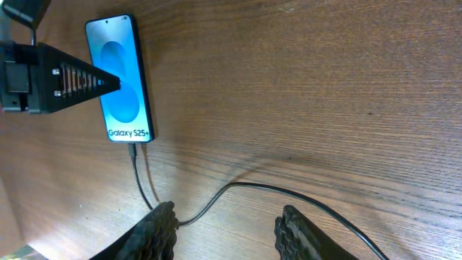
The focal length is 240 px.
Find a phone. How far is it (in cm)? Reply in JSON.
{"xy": [111, 32], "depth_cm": 29.0}
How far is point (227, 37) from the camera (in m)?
0.228
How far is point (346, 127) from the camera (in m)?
0.191
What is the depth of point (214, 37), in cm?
23.6
